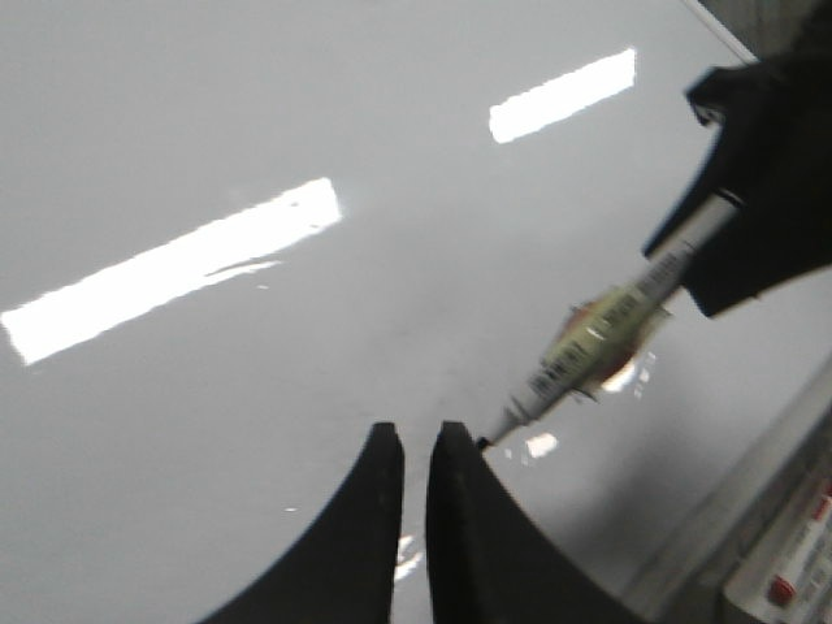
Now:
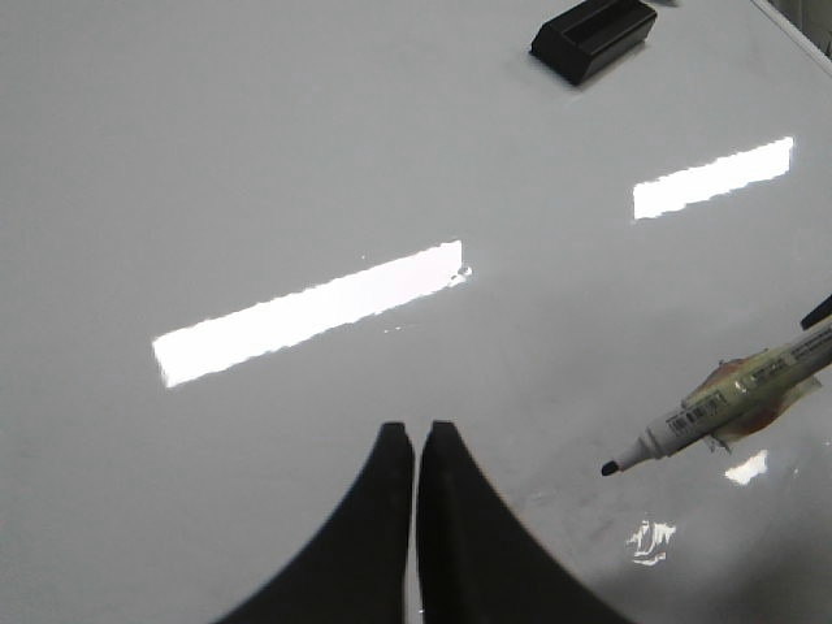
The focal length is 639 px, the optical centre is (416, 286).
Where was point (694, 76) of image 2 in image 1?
out of view
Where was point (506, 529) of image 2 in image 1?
on the gripper
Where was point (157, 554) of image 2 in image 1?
out of view
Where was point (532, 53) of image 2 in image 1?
out of view
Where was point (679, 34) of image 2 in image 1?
out of view
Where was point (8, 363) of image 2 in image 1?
out of view
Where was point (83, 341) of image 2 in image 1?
out of view
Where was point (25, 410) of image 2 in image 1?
out of view
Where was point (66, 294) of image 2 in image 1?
out of view
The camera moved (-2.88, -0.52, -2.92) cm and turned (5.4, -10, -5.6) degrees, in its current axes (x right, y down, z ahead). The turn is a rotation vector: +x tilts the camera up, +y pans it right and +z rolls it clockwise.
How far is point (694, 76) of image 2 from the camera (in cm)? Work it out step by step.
Match in image 1: out of view, so can't triangulate
Estimated depth ≈ 54.2 cm
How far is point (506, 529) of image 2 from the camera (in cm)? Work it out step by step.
Match in image 1: it moves with the camera, so can't triangulate
Estimated depth ≈ 8.0 cm
